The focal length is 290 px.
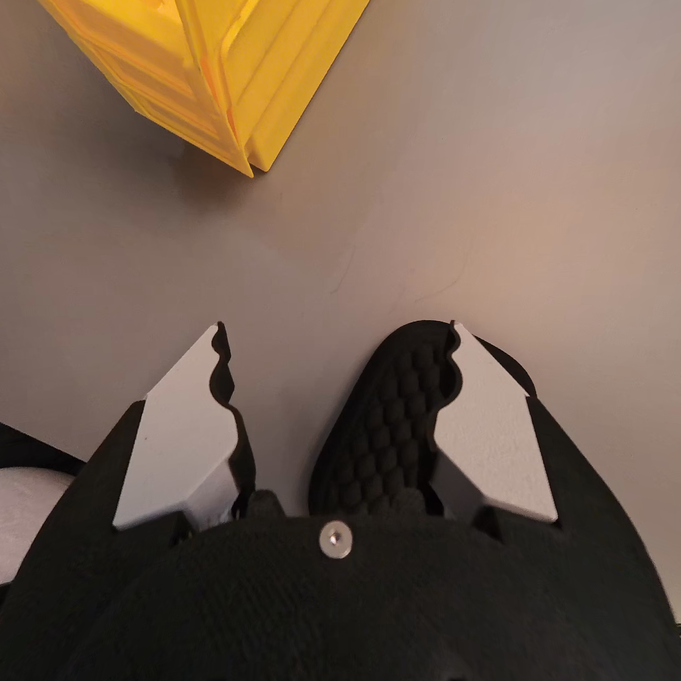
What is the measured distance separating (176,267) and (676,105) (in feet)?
1.357

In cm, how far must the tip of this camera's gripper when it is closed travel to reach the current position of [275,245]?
10.6

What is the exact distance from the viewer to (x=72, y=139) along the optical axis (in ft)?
0.742

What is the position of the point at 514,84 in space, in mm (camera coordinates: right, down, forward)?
(138, -203, 226)

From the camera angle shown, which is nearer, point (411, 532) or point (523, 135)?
point (411, 532)

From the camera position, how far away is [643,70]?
226 millimetres

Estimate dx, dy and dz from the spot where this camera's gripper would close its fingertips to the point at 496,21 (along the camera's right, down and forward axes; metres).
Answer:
(0.126, -0.241, 0.074)

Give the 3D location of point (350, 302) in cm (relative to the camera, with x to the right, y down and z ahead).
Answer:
(0.8, -3.0, 22.3)

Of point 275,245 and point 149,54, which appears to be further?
point 275,245

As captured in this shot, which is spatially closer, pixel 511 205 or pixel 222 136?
pixel 222 136

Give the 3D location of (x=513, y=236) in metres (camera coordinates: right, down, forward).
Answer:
(0.136, -0.081, 0.224)

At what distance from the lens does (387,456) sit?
0.201m

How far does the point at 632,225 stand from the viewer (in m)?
0.223

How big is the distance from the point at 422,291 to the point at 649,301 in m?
0.176

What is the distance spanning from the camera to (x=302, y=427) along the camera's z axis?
22.1cm

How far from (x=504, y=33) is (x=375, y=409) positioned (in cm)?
31.3

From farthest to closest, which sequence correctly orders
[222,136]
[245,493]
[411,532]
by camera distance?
[245,493], [222,136], [411,532]

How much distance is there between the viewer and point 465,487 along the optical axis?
0.207 ft

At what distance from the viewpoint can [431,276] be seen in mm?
223

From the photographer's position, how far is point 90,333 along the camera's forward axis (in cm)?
22.3

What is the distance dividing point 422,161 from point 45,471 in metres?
0.482

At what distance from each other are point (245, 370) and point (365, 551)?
19.1cm

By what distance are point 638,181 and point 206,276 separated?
34.7 cm

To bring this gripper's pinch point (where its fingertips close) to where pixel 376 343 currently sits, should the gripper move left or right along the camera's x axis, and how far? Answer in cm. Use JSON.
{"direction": "right", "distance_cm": 2.9}

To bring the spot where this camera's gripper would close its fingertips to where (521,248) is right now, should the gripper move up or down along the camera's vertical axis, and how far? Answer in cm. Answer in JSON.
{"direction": "up", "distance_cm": 5.9}

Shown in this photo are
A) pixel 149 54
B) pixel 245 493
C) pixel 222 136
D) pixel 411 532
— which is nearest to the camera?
pixel 411 532

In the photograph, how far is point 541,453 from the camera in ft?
0.226
